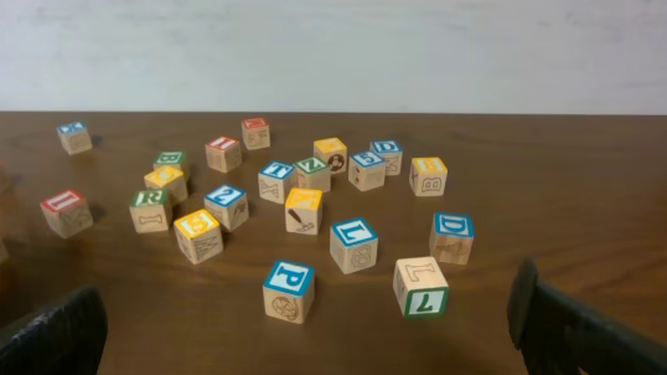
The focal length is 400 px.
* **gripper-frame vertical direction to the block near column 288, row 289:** Down.
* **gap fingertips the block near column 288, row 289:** 7.5 inches.
